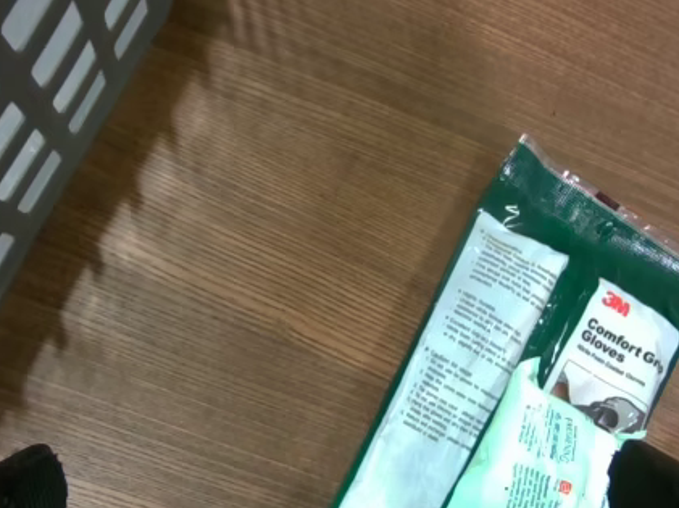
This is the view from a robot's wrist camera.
Relative to the gripper, is the packet near (568,289) on the left?
no
How much does the wrist need to advance for the fingertips to be even with the packet near (568,289), in cm? Roughly is fine.
about 17 centimeters
